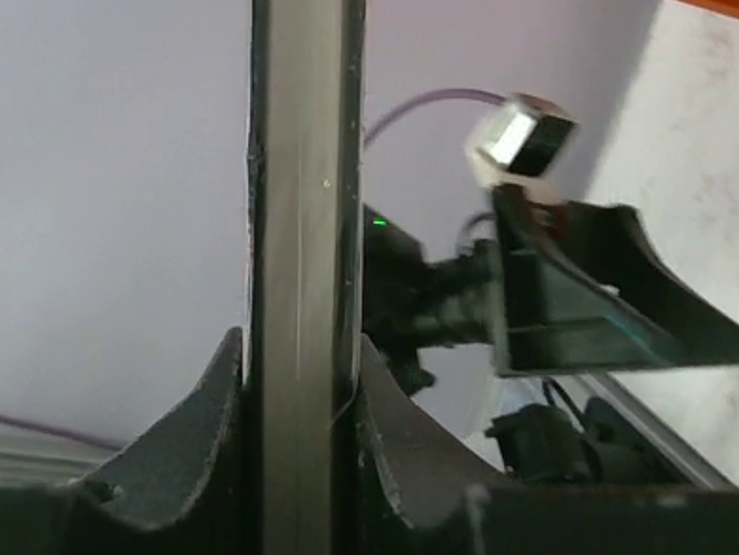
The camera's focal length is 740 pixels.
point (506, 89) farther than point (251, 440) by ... 77 cm
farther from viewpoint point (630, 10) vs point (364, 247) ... Point (630, 10)
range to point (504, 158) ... 43 cm
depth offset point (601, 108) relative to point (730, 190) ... 20 cm
